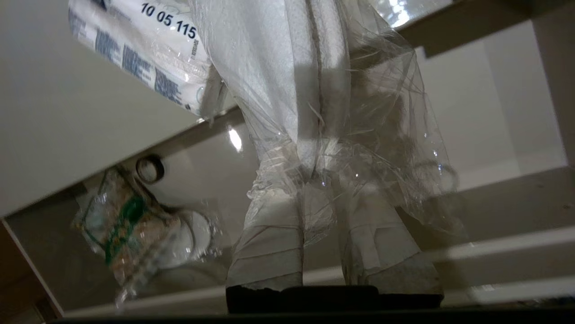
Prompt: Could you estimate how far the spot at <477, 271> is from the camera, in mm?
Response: The spot at <477, 271> sits about 328 millimeters away.

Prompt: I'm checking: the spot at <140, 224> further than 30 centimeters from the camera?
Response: yes

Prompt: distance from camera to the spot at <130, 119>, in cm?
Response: Maybe 35.8 centimeters.

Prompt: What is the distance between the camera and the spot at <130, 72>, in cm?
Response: Estimated at 32.3 centimeters.

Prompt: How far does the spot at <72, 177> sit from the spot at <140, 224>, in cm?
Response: approx 22.5 centimeters

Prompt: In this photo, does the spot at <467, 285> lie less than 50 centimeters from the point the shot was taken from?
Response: yes

